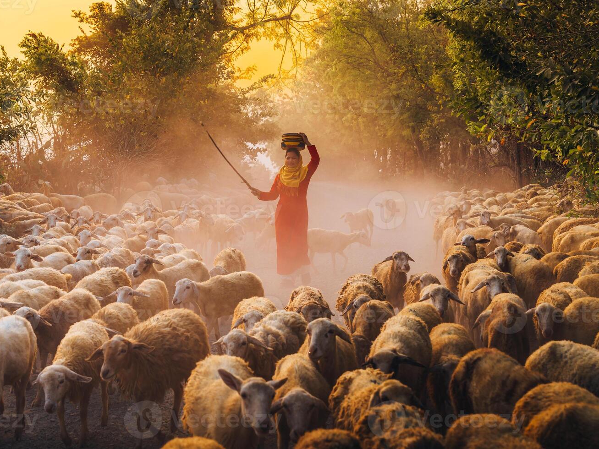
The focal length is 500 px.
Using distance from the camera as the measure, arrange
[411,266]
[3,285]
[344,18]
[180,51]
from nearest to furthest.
[3,285]
[411,266]
[180,51]
[344,18]

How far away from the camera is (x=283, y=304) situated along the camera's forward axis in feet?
32.6

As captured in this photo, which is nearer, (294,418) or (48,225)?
(294,418)

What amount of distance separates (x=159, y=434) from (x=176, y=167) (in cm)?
3209

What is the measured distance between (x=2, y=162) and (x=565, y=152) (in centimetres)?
2409

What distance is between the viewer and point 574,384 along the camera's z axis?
170 inches

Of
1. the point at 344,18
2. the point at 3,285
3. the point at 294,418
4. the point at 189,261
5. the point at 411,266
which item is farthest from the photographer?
the point at 344,18

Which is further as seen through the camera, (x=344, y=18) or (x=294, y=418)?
(x=344, y=18)

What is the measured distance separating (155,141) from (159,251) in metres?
15.7

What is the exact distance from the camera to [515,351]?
5.93 meters

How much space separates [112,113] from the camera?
72.5ft

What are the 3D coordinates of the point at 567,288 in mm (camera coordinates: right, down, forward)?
(3552, 847, 6709)

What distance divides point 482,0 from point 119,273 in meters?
7.36

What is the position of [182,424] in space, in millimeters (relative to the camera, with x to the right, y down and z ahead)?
(-1164, 1988, 5020)

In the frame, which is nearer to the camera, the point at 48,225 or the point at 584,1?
the point at 584,1

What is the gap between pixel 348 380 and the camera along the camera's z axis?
184 inches

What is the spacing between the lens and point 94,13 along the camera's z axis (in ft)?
85.5

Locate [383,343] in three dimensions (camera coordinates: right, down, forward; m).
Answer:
(0.90, 1.27, 5.41)

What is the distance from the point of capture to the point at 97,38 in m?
27.2

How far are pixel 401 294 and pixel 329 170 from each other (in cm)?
5094

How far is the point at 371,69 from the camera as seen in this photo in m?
28.7

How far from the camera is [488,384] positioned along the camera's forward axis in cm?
453

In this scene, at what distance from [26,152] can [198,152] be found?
12.7 meters
